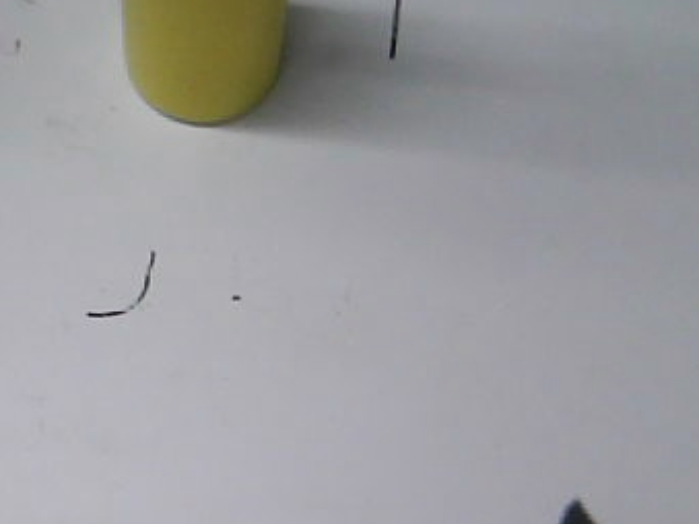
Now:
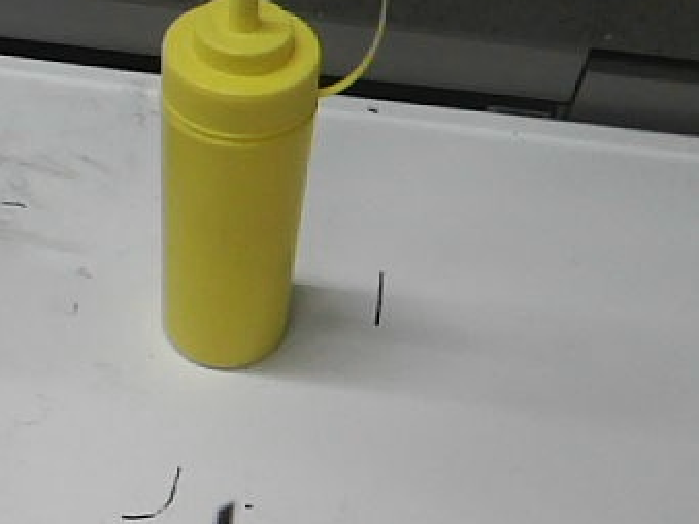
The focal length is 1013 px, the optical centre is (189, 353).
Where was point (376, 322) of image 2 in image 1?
[391, 55]
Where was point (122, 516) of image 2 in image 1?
[88, 314]
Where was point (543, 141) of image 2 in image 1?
out of view
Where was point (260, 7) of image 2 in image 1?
out of view
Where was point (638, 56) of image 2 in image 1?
out of view
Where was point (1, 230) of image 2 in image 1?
out of view
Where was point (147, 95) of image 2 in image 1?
out of view
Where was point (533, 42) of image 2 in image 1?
out of view
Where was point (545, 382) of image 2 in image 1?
[591, 128]
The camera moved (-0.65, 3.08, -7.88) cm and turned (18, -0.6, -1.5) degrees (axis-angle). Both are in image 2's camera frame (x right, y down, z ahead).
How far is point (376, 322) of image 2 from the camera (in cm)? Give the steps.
Same point in image 1: (391, 55)
Lens distortion: small
With the camera's turn undone = (391, 55) rotated by (-18, 0.6, 1.5) degrees = (397, 386)
Shift in y = 386 − 322 = 64 px
Pixels from centre = 386 − 353 = 33 px
Depth = (focal length × move down − pixels from centre × move ahead) / shift = (1013 × 3.08 − 33 × (-7.88)) / 64 = (3120.04 − (-260.04)) / 64 = 3380.08 / 64 = 52.8 cm
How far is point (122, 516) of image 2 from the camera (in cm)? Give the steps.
Same point in image 1: (88, 314)
Lens distortion: small
With the camera's turn undone = (88, 314) rotated by (-18, 0.6, 1.5) degrees = (92, 637)
Shift in y = 637 − 516 = 121 px
Pixels from centre = 637 − 353 = 284 px
Depth = (focal length × move down − pixels from centre × move ahead) / shift = (1013 × 3.08 − 284 × (-7.88)) / 121 = (3120.04 − (-2237.92)) / 121 = 5357.96 / 121 = 44.3 cm
